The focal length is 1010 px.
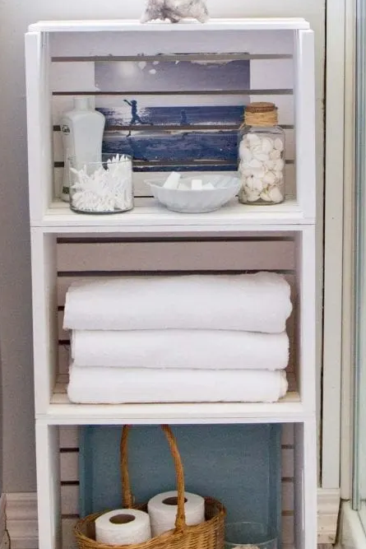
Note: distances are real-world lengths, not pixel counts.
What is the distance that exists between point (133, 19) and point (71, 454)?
919mm

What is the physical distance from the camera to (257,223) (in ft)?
5.95

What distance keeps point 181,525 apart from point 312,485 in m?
0.27

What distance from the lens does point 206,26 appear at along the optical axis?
1.85m

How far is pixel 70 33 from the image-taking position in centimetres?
203

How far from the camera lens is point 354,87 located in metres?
2.03

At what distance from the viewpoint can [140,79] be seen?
6.73 feet

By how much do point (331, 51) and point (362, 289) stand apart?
482 millimetres

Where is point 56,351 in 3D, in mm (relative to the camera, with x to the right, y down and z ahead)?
(-255, 156, 2033)

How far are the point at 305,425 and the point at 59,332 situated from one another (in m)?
0.57

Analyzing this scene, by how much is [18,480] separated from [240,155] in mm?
860

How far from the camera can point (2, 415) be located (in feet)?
7.08

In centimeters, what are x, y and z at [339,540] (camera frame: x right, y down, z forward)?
(34, 58, 219)

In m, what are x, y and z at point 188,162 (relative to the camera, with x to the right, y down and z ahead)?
(0.01, -0.23, 2.07)

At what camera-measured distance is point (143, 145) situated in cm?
206

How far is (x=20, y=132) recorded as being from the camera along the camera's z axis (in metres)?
2.07

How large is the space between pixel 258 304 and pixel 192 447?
1.37 ft

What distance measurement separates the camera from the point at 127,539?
6.36 feet
